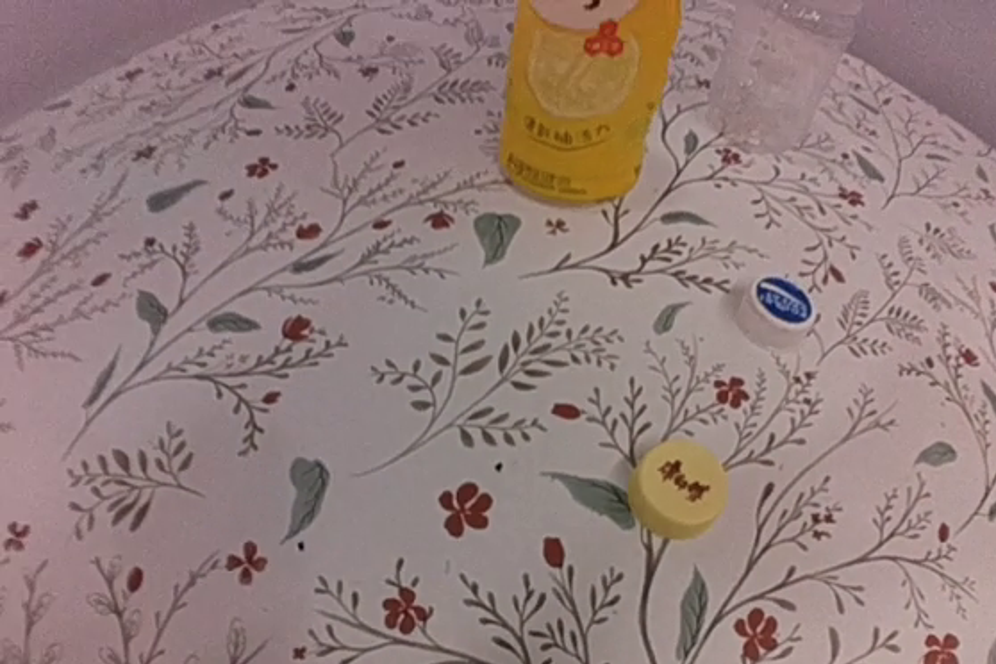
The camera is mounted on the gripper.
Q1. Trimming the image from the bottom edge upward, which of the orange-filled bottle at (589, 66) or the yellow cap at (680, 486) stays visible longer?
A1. the orange-filled bottle

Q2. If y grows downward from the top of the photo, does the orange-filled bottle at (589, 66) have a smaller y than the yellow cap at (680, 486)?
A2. yes

